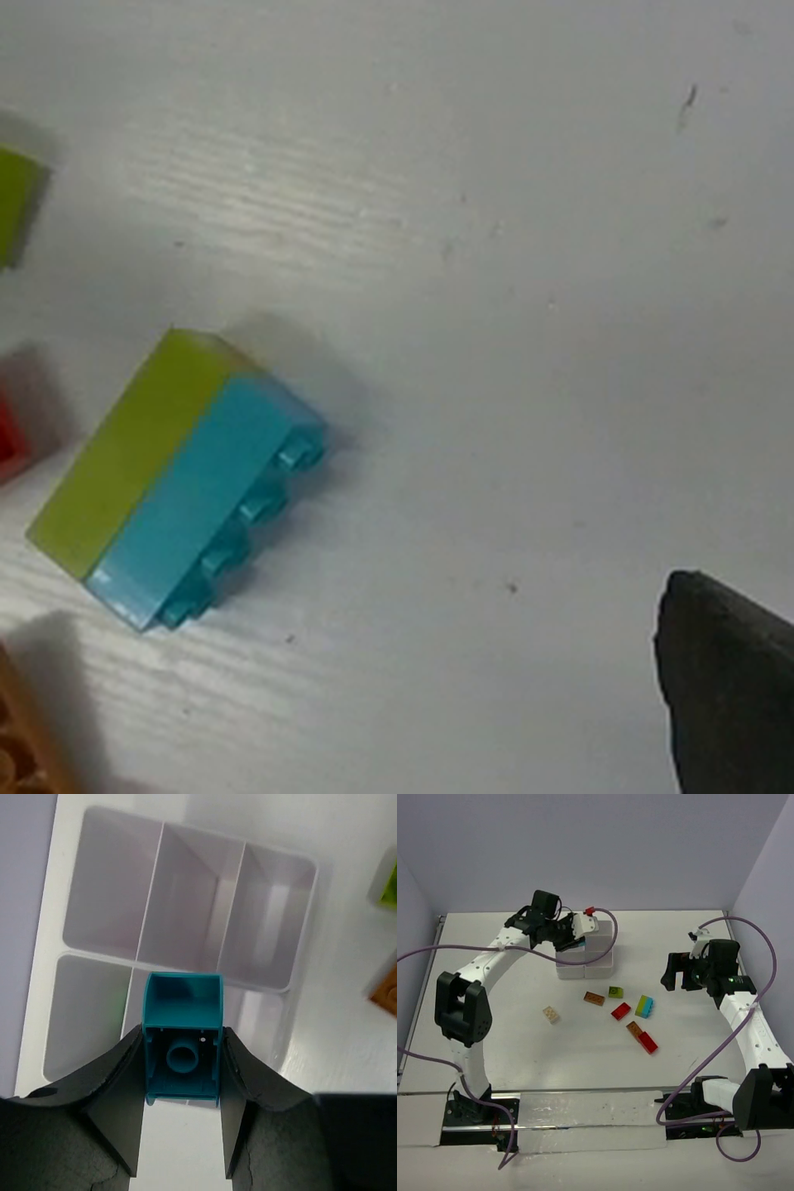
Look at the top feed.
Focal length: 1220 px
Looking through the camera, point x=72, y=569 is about 29 centimetres away.
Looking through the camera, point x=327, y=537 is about 31 centimetres away.
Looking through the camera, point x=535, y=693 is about 30 centimetres away.
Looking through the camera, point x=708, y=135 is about 29 centimetres away.
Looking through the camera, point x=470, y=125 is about 30 centimetres away.
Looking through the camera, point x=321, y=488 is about 31 centimetres away.
